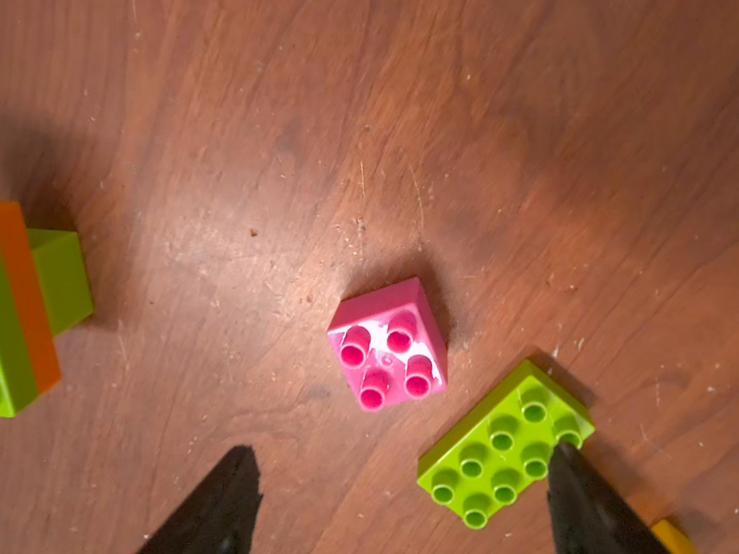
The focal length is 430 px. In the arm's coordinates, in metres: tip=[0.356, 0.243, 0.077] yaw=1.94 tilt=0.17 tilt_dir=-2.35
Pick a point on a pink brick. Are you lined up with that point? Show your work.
Pink brick: pixel (385, 337)
Spot straight below the gripper: (421, 355)
Gap right in the picture ≈ -0.012 m
Gap up in the picture ≈ 0.004 m
Picture right, in the arm's axes = (cos(yaw), sin(yaw)) = (cos(1.94), sin(1.94)) = (-0.361, 0.933)
Picture up, in the arm's axes = (-sin(yaw), cos(yaw)) = (-0.933, -0.361)
Move = gap right × picture right + gap up × picture up = -0.012 × (-0.361, 0.933) + 0.004 × (-0.933, -0.361) = (0.001, -0.013) m
Goal = tip + move = (0.356, 0.243) + (0.001, -0.013) = (0.357, 0.230) m
Length of the move = √(0.001² + (-0.013)²) = 0.013 m
Lined up (within 0.02 m)? 0.013 < 0.02, so yes
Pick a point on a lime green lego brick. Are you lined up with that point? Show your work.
Lime green lego brick: pixel (56, 245)
Spot straight below the gripper: (421, 355)
Gap right in the picture ≈ -0.131 m
Gap up in the picture ≈ 0.026 m
Picture right, in the arm's axes = (cos(yaw), sin(yaw)) = (cos(1.94), sin(1.94)) = (-0.361, 0.933)
Picture up, in the arm's axes = (-sin(yaw), cos(yaw)) = (-0.933, -0.361)
Move = gap right × picture right + gap up × picture up = -0.131 × (-0.361, 0.933) + 0.026 × (-0.933, -0.361) = (0.023, -0.132) m
Goal = tip + move = (0.356, 0.243) + (0.023, -0.132) = (0.379, 0.111) m
Length of the move = √(0.023² + (-0.132)²) = 0.134 m
Lined up (within 0.02 m)? 0.134 ≥ 0.02, so no
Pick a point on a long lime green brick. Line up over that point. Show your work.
Long lime green brick: pixel (491, 456)
Spot straight below the gripper: (421, 355)
Gap right in the picture ≈ 0.026 m
Gap up in the picture ≈ -0.047 m
Picture right, in the arm's axes = (cos(yaw), sin(yaw)) = (cos(1.94), sin(1.94)) = (-0.361, 0.933)
Picture up, in the arm's axes = (-sin(yaw), cos(yaw)) = (-0.933, -0.361)
Move = gap right × picture right + gap up × picture up = 0.026 × (-0.361, 0.933) + (-0.047) × (-0.933, -0.361) = (0.034, 0.041) m
Goal = tip + move = (0.356, 0.243) + (0.034, 0.041) = (0.390, 0.284) m
Length of the move = √(0.034² + 0.041²) = 0.053 m
Already lined up (within 0.02 m)? 0.053 ≥ 0.02, so no
